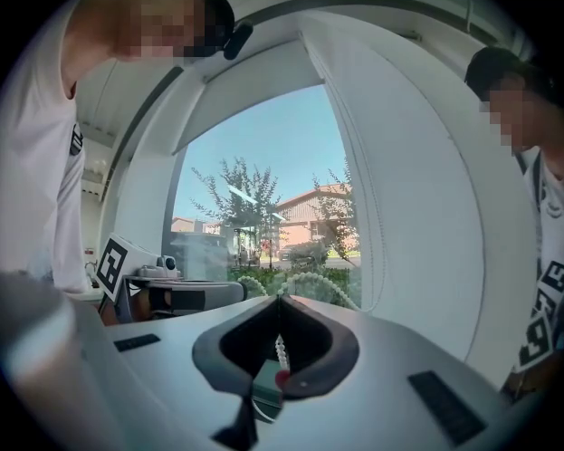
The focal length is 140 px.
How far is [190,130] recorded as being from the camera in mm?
492

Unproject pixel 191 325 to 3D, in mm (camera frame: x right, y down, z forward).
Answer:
(-49, 54, 56)

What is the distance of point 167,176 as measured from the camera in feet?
1.593

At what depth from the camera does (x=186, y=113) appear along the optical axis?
1.756 feet

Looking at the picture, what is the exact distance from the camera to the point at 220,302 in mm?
123

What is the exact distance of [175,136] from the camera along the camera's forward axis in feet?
1.652

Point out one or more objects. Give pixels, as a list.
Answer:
- blind [258,77]

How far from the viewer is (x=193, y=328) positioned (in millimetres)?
55

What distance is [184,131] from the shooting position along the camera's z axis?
0.516 meters

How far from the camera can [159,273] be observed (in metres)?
0.118
